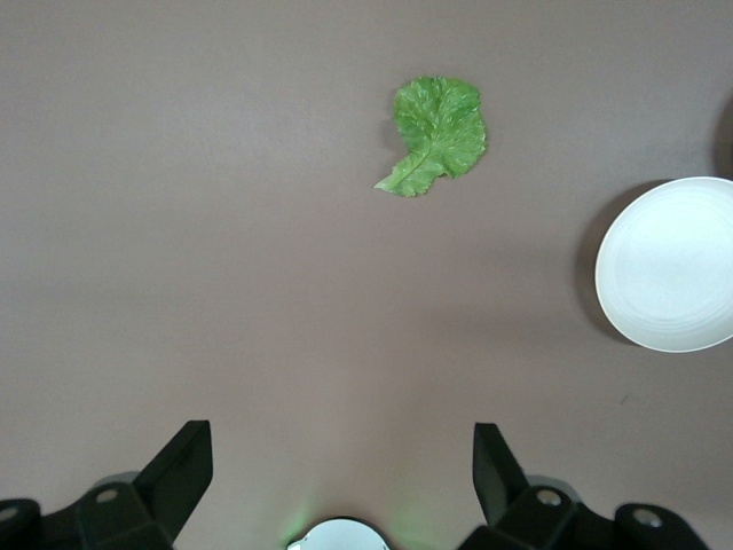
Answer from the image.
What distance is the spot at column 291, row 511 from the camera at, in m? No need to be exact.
0.71 meters

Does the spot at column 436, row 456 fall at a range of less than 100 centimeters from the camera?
yes

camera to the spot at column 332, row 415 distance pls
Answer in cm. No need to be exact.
66 centimeters

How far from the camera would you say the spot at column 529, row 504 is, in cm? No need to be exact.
10 centimeters

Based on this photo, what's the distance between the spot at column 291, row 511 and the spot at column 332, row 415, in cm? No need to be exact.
19 centimeters

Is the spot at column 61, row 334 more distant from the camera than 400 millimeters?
yes

